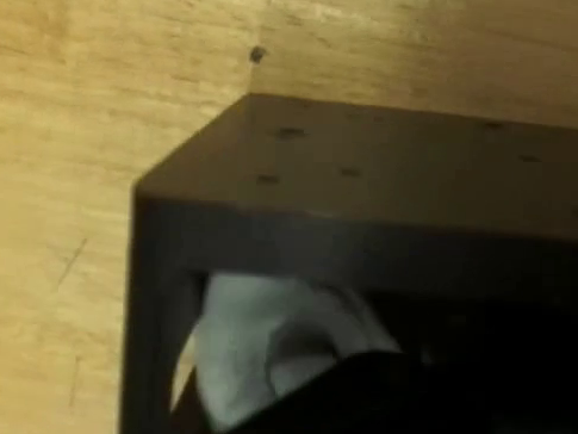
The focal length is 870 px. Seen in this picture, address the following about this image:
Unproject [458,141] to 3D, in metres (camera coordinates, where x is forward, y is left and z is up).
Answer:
(0.199, -0.039, 0.018)

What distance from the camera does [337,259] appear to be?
0.12 meters

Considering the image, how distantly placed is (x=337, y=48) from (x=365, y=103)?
17mm

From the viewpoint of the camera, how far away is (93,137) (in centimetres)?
25.6

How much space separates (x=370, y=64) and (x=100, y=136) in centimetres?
8.0

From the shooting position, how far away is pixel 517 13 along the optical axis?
0.781 ft

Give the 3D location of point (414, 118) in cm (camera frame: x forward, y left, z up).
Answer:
(23.0, -3.3, 2.6)

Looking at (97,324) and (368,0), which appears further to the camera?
(97,324)

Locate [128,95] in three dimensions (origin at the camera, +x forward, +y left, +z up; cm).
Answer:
(25.2, 4.5, 3.5)

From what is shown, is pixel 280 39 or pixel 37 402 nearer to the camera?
pixel 280 39

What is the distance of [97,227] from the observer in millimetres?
262

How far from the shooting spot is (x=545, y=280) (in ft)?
0.38

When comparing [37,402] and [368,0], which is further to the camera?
[37,402]

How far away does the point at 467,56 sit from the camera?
0.794ft

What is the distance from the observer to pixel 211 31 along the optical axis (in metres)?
0.25

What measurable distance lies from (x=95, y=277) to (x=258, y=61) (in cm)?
8.1

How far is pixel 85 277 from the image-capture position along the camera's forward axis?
267 millimetres

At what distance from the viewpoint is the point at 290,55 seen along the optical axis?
0.806ft

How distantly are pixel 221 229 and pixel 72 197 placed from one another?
0.15 metres

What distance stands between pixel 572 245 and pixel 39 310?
0.635ft
